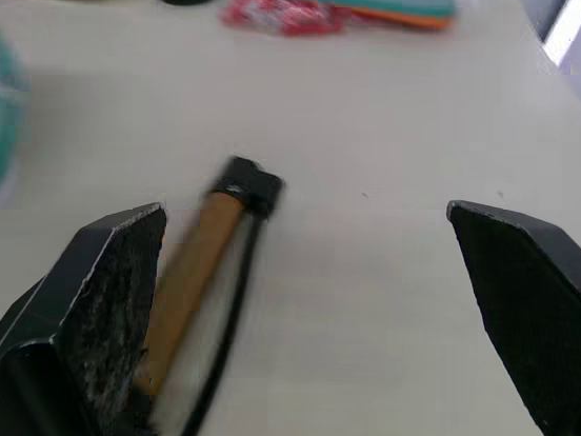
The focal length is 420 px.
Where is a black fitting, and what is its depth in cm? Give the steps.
Pixel: (257, 187)
Edge pixels: (223, 171), (276, 200)
Span in pixels = sqrt((276 - 223)^2 + (200 - 171)^2) = 60 px
Real span: about 4.5 cm
Distance = focal length * real span / span in pixels = 420 * 4.5 / 60 = 31.5 cm
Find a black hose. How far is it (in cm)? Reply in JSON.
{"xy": [196, 419], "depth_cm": 19.2}
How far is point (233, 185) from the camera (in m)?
0.292
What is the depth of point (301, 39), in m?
0.481
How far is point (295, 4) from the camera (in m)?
0.479
